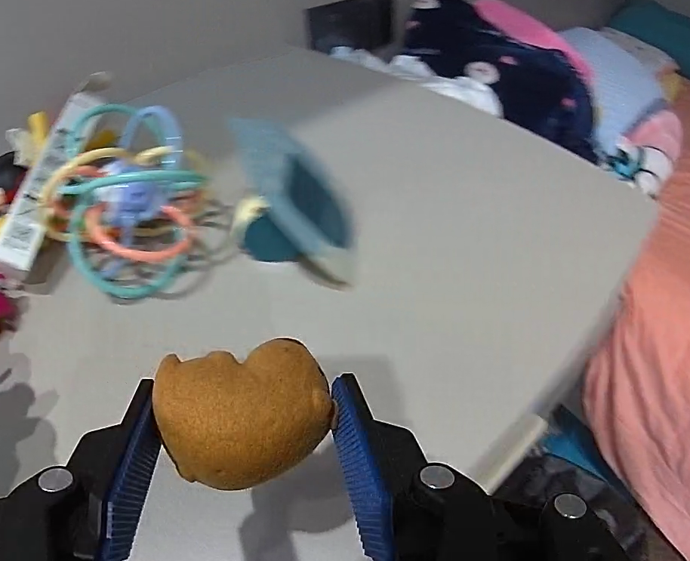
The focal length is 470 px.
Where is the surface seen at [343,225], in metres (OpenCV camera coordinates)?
(-0.001, -0.034, 0.293)

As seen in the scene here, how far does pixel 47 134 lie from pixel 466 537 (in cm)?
38.3

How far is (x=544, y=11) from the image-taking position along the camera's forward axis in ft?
3.196

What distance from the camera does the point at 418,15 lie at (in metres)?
0.606

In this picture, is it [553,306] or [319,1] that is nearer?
[553,306]

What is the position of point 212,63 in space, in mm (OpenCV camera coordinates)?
(-150, -263, 503)

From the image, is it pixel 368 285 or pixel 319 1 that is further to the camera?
pixel 319 1

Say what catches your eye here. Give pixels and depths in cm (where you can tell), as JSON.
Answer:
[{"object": "ring ball", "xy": [127, 213]}, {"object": "white box", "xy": [30, 208], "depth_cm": 24.9}, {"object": "teal holder", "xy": [293, 213], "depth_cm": 24.6}]

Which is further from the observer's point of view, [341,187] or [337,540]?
[341,187]

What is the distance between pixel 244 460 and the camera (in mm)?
99

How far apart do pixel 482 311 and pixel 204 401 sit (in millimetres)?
190

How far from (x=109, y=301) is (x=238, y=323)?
0.289 feet

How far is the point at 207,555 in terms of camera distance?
167mm

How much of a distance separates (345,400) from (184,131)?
1.237 feet

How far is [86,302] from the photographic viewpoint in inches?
10.32

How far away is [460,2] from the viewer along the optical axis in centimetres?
58.6

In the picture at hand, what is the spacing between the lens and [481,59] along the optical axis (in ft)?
1.813

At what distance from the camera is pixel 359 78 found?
1.533 feet
